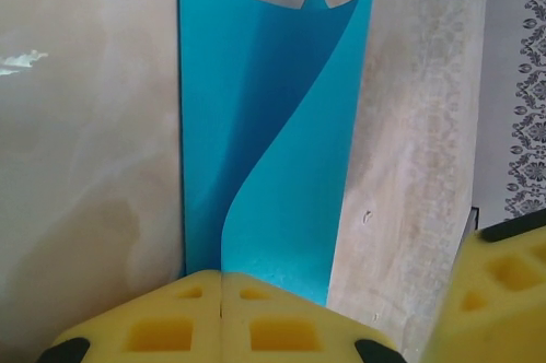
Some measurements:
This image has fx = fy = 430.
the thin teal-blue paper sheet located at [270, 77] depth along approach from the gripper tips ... 0.04 meters
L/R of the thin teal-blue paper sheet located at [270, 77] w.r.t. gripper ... right
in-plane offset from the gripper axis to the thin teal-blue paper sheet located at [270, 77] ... right 0.01 meters; up 0.04 meters
